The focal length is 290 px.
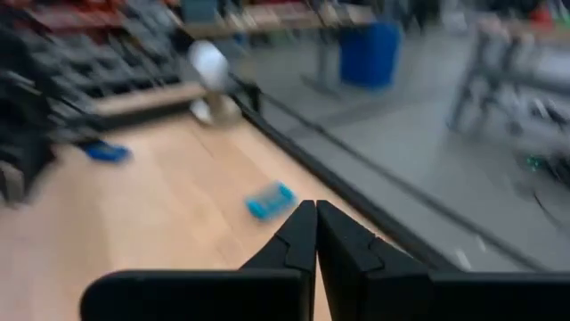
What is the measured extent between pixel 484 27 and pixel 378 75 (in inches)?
46.78

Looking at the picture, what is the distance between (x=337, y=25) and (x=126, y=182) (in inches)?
116.68

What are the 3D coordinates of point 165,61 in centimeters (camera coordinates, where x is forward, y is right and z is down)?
(199.5, -84.4, -69.7)

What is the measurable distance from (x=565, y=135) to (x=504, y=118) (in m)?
0.47

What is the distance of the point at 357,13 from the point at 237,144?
2606 mm

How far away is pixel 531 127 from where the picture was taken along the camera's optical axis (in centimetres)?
231.5

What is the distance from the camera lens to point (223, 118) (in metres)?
0.61

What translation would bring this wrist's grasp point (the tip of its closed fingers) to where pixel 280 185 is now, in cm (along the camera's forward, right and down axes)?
(32.1, -1.9, 1.7)

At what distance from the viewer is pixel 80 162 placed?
0.51 m

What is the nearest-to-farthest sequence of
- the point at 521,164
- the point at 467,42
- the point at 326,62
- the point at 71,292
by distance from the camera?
the point at 71,292 → the point at 521,164 → the point at 326,62 → the point at 467,42

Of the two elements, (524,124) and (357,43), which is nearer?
(524,124)

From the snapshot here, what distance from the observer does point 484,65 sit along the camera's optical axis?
82.97 inches

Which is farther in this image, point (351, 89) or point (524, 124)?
point (351, 89)

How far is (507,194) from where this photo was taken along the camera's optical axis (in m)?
1.70

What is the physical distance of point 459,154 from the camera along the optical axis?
2.06m

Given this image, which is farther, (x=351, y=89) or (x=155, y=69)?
(x=351, y=89)

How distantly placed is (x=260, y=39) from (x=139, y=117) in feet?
13.85

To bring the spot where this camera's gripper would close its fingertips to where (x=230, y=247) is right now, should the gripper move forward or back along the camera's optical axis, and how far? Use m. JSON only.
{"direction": "forward", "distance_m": 0.249}

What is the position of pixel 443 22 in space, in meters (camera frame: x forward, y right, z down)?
(4.601, 2.541, -2.249)

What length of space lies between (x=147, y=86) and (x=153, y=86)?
41 millimetres

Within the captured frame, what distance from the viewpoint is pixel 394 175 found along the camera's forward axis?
6.093 ft

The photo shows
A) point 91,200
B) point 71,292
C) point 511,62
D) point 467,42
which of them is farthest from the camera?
point 467,42

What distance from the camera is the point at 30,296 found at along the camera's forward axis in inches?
11.86

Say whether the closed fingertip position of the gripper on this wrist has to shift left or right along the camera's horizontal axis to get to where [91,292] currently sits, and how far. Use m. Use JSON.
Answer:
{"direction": "left", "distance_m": 0.034}

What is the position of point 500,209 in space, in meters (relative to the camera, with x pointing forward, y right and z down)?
(1.596, 1.207, 0.270)

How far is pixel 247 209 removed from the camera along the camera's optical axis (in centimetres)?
41.3

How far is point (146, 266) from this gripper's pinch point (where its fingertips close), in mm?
302
